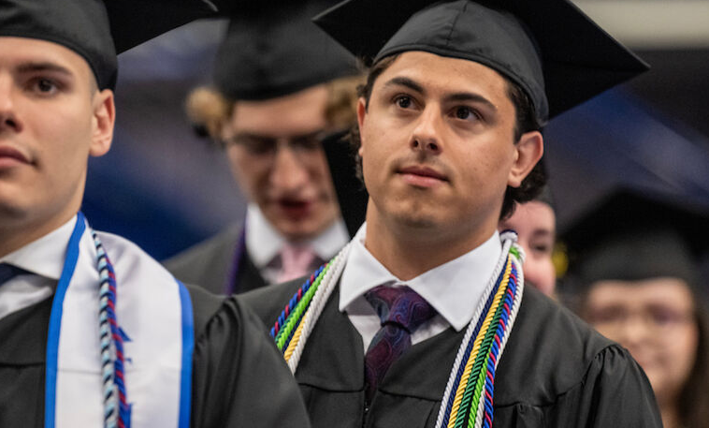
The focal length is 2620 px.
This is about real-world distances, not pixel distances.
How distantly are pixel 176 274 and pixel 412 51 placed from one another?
3.29 metres

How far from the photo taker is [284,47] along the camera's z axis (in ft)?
25.6

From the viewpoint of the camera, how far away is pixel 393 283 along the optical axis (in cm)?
524

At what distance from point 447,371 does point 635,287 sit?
13.1 ft

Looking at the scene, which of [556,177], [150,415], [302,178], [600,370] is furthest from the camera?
[556,177]

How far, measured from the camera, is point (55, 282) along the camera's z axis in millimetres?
4460

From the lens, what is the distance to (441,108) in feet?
16.5

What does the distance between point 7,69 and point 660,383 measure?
476cm

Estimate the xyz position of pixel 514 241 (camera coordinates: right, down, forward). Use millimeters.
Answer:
(342, 58, 5583)

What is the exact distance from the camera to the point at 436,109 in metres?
5.01

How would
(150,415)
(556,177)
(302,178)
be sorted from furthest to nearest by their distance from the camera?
(556,177)
(302,178)
(150,415)

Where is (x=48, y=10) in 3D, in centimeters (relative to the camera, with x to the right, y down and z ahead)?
(-51, -34, 440)

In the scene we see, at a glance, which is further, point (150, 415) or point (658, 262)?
point (658, 262)

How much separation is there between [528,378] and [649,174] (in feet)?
51.1

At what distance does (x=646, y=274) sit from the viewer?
8.98m

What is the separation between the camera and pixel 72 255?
4456mm

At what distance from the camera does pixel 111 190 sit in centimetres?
1891

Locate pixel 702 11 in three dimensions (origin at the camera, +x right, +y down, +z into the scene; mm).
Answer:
(2434, -1412, 18327)

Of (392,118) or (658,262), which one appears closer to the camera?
(392,118)

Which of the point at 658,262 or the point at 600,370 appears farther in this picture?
the point at 658,262

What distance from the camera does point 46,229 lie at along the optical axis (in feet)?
14.6

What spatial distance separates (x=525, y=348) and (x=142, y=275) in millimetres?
885

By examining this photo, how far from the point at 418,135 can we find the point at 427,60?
0.25m
